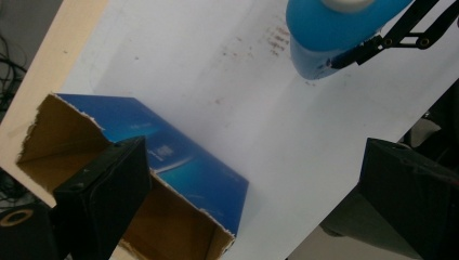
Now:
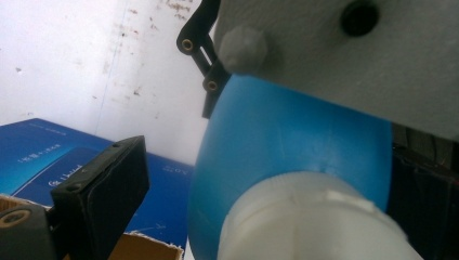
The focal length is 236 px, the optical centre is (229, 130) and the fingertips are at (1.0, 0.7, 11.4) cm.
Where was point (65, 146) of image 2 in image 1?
[154, 127]
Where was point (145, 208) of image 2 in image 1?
[209, 196]
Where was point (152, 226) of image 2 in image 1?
[214, 211]
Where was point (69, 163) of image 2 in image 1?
[155, 141]
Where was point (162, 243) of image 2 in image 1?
[221, 226]
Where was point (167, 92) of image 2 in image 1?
[242, 108]
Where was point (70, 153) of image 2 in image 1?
[158, 133]
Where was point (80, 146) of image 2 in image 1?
[164, 130]
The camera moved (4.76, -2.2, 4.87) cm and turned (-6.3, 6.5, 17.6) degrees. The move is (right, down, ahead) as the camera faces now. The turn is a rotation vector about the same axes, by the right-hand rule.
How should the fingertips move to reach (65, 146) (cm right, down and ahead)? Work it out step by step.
In image 1: (154, 127)
Lens distortion: small
With the camera's turn undone = (154, 127) rotated by (6.3, -6.5, -17.6) degrees = (122, 129)
Parallax in x = 122 - 65 = 57 px
Pixels from centre = 122 - 229 = -107 px
Depth = (focal length × move right - pixels from centre × move ahead) / parallax = (236 × 4.76 - (-107) × 4.87) / 57 = (1123.36 - (-521.09)) / 57 = 1644.45 / 57 = 28.9 cm
Right of the camera ≈ -20.4 cm
Down from the camera ≈ 2.0 cm
From the fingertips = (right, down, depth) - fingertips = (-20.4, 2.0, 28.9) - (1.0, 0.7, 11.4) = (-21.4, 1.3, 17.5) cm
Is that point where the fingertips would close? no
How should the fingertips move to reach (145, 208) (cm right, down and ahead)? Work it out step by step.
In image 1: (209, 196)
Lens distortion: small
With the camera's turn undone = (209, 196) rotated by (6.3, -6.5, -17.6) degrees = (200, 177)
Parallax in x = 200 - 145 = 55 px
Pixels from centre = 200 - 229 = -29 px
Depth = (focal length × move right - pixels from centre × move ahead) / parallax = (236 × 4.76 - (-29) × 4.87) / 55 = (1123.36 - (-141.23)) / 55 = 1264.59 / 55 = 23.0 cm
Right of the camera = (x - centre x) × depth / focal length = (145 - 229) × 23.0 / 236 = -8.2 cm
Down from the camera = (y - centre y) × depth / focal length = (208 - 130) × 23.0 / 236 = 7.6 cm
From the fingertips = (right, down, depth) - fingertips = (-8.2, 7.6, 23.0) - (1.0, 0.7, 11.4) = (-9.2, 6.9, 11.6) cm
Is that point where the fingertips would close? no
